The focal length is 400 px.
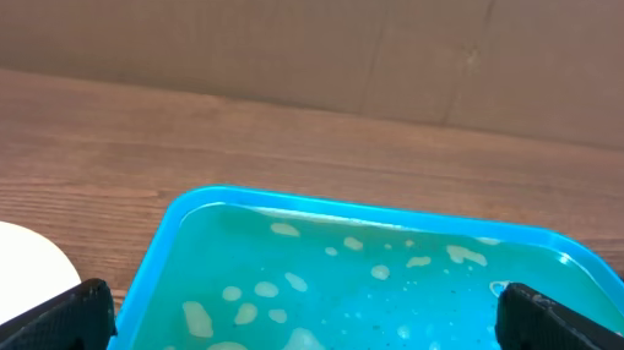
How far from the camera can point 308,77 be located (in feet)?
1.930

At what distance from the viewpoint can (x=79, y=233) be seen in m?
0.320

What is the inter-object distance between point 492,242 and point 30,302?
38.8cm

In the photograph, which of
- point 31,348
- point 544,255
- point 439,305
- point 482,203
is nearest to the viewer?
point 31,348

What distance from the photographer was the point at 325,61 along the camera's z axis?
1.889 ft

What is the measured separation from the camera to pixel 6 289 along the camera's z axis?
0.257 m

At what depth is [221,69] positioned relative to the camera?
1.883 feet

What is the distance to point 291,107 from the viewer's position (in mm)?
610

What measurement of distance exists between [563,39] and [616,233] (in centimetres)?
29.2

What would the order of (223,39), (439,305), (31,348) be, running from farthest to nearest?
(223,39) > (439,305) > (31,348)

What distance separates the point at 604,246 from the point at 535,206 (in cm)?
8.0

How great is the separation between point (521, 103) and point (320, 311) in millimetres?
523

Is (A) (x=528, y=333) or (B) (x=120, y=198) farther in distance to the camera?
(B) (x=120, y=198)

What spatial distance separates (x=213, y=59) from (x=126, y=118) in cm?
15.1

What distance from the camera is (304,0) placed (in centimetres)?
52.5

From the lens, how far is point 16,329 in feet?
0.221

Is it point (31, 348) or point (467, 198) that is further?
point (467, 198)

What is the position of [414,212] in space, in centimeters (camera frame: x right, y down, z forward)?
(10.2, 3.7, 40.1)

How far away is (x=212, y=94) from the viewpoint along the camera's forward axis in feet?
1.957

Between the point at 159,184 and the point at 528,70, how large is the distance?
0.555m

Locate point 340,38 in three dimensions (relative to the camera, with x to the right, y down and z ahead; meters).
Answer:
(0.040, -0.194, 0.558)

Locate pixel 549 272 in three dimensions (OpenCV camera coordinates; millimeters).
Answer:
(224, 92, 379)
